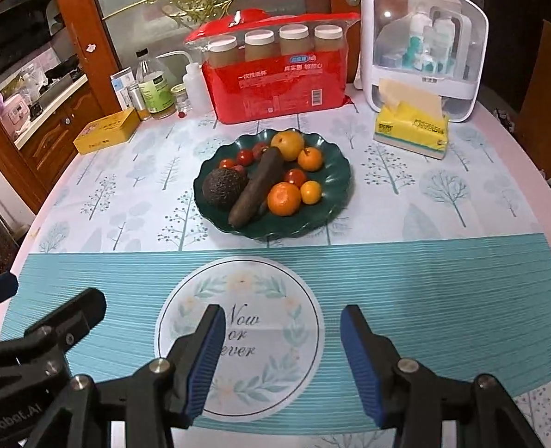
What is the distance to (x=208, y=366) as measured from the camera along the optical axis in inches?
3.40

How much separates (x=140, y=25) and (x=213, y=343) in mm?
821

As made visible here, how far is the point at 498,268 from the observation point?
0.29 m

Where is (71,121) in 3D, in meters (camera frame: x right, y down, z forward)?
(-1.246, -0.642, 1.318)

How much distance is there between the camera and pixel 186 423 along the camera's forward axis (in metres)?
0.06

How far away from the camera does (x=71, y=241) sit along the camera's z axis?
0.43 metres

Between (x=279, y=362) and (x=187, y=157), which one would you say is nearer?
(x=279, y=362)

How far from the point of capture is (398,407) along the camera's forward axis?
0.201ft

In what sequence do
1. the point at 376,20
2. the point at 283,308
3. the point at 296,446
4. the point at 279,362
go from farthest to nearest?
the point at 376,20, the point at 283,308, the point at 279,362, the point at 296,446

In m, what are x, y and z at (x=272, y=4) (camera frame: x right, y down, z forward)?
(-0.011, -0.550, 0.551)

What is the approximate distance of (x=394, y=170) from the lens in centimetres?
43.1

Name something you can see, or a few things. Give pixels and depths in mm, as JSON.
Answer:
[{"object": "avocado", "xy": [224, 189], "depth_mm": 373}, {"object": "dark green scalloped plate", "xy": [334, 191], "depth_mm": 390}, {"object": "yellow pear", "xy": [287, 145], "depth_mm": 434}, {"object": "white storage box", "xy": [424, 52], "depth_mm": 426}, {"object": "long dark cucumber", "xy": [257, 189], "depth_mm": 370}, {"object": "yellow tin", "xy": [108, 131], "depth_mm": 599}]

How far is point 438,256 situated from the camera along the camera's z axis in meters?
0.32

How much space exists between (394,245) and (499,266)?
0.16 metres

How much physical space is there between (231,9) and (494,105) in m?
2.71

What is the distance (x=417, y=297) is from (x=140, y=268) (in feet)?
1.22

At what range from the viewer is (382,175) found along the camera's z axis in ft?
1.40

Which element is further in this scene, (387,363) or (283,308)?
(283,308)
